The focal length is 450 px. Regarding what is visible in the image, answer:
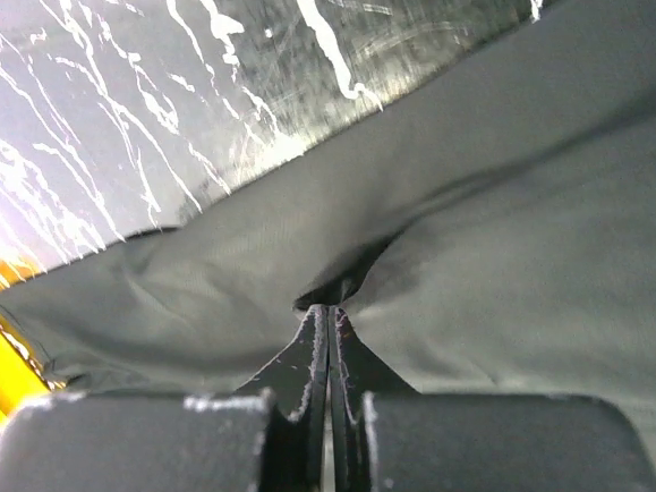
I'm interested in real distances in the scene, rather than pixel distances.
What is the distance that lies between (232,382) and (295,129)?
0.189m

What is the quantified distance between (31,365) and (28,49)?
42.7 cm

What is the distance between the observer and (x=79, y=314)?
35.2 cm

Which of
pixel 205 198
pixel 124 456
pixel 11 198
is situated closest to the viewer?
pixel 124 456

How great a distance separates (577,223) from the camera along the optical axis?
14.0 cm

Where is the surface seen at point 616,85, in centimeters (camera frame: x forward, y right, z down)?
(11.6, 7.6, -4.2)

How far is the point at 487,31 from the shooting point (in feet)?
0.405

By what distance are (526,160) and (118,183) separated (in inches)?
8.05

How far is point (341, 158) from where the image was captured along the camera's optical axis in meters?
0.168

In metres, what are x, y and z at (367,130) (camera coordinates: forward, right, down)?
(0.157, 0.014, -0.040)

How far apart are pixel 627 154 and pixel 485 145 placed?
39 millimetres

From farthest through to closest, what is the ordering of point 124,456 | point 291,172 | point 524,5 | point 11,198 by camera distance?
point 11,198, point 291,172, point 524,5, point 124,456

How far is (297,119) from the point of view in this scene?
0.549 ft

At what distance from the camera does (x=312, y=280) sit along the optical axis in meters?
0.207

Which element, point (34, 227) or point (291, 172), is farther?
point (34, 227)

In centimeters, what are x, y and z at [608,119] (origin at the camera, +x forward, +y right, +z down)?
(12.1, 7.7, -3.5)

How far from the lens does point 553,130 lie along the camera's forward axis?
129 millimetres

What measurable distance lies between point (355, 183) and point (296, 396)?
108mm

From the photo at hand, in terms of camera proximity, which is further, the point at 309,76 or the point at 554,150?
the point at 309,76

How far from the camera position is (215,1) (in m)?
0.158

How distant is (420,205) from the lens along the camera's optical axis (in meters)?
0.162

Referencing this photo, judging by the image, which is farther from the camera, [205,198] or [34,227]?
[34,227]
